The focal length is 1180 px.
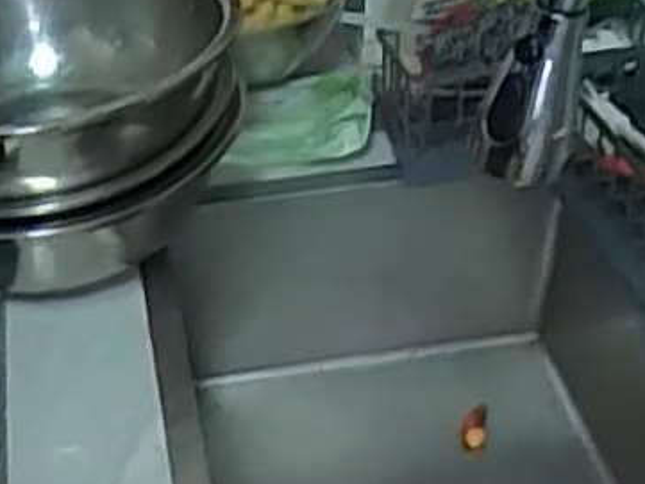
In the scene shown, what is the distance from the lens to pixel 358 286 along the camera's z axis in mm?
1067

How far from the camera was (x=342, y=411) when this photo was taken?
1059 millimetres

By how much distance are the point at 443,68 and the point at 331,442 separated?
33.7 centimetres

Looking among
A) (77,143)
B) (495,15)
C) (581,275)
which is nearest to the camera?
(77,143)

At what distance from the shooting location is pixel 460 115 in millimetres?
956

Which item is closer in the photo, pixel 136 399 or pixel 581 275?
pixel 136 399

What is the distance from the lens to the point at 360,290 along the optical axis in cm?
106.8

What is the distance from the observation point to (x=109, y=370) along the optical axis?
0.826 m

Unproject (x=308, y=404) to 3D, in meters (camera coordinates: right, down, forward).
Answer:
(-0.013, 0.145, 1.061)

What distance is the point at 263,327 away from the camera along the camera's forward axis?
3.561 feet

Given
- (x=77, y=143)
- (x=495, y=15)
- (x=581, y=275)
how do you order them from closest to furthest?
(x=77, y=143)
(x=495, y=15)
(x=581, y=275)

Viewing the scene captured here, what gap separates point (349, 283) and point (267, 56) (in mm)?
215

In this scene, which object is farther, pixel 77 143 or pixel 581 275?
pixel 581 275

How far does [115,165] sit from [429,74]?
10.92 inches

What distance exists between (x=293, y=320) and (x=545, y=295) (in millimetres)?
225

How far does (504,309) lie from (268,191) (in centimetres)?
24.6

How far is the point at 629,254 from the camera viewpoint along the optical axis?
0.897 meters

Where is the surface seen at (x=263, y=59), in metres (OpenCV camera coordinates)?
(-0.052, -0.162, 1.048)

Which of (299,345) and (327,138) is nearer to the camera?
(327,138)

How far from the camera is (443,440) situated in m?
1.033

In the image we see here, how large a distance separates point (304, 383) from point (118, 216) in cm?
34.2

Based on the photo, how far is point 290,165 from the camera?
0.995 m

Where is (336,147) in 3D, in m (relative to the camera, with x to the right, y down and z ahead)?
(0.012, -0.079, 0.991)
